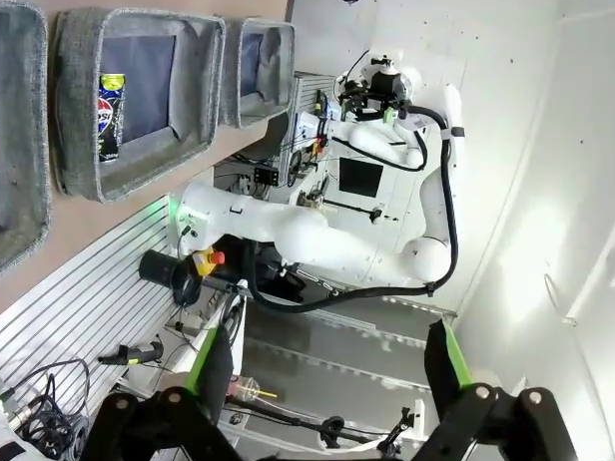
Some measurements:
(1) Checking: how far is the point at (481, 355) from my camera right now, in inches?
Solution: 118.9
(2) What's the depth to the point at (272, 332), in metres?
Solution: 3.634
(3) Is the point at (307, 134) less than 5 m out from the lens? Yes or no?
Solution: Yes.
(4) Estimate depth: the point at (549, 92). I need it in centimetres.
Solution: 264.1
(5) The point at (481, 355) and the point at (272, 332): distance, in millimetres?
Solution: 2118
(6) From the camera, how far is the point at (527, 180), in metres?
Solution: 2.965
